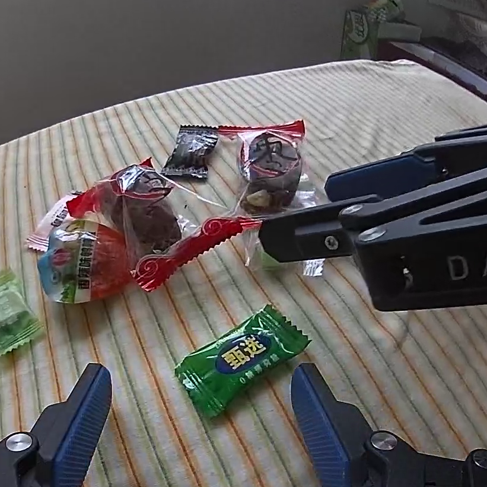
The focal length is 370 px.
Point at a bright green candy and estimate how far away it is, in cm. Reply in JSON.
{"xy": [242, 359], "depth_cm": 12.5}
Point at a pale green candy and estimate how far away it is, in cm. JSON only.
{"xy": [8, 312], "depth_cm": 14.7}
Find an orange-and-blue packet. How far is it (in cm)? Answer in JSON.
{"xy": [84, 261], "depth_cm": 14.8}
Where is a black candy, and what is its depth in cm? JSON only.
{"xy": [191, 152], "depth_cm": 21.0}
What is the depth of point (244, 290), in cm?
15.5
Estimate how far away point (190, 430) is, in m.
0.115
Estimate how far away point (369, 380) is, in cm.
12.2
